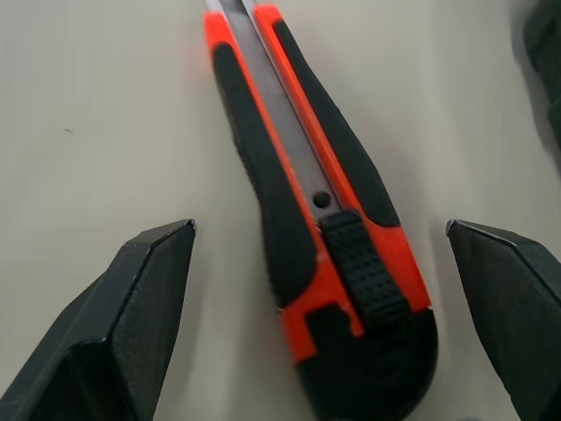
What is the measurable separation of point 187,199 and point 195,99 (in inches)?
1.55

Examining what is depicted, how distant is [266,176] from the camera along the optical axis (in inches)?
4.27

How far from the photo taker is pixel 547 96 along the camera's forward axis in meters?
0.141

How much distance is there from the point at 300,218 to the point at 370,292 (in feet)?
0.084

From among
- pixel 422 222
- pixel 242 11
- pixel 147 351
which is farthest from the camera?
pixel 242 11

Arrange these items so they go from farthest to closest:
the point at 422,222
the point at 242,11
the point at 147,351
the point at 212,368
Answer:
the point at 242,11
the point at 422,222
the point at 212,368
the point at 147,351

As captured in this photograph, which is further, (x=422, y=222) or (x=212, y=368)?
(x=422, y=222)

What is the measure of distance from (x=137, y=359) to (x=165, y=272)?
19 mm

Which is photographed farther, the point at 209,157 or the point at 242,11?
the point at 242,11

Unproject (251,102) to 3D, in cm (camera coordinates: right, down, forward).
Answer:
(-0.9, -3.4, 12.1)

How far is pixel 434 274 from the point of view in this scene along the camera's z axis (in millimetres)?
113

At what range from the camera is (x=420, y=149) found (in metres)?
0.130

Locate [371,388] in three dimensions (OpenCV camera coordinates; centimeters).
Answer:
(2.0, 3.9, 8.3)

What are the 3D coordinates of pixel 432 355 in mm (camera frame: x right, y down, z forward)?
(36, 34, 89)

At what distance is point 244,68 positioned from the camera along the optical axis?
0.128m

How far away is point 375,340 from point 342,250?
0.90 inches

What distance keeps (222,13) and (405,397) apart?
5.51 inches

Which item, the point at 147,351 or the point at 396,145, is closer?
the point at 147,351

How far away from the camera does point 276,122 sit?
12.1cm

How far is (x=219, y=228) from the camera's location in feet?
0.368

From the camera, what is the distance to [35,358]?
5.7 centimetres

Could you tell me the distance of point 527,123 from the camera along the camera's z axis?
0.444ft

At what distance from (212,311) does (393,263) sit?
49mm
